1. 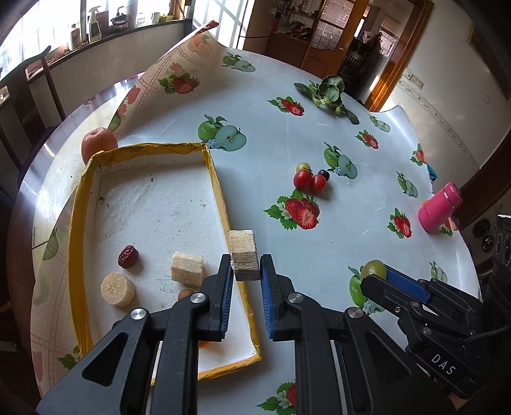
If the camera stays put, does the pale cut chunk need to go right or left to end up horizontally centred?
Right
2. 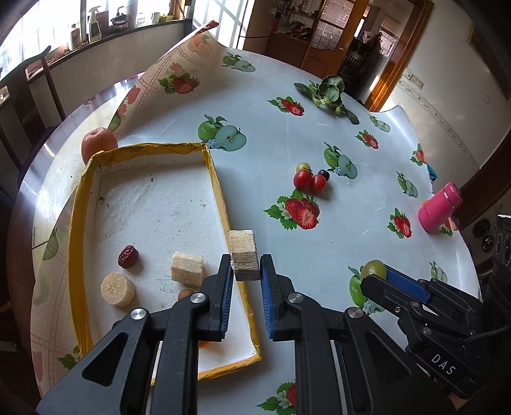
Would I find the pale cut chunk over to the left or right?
Left
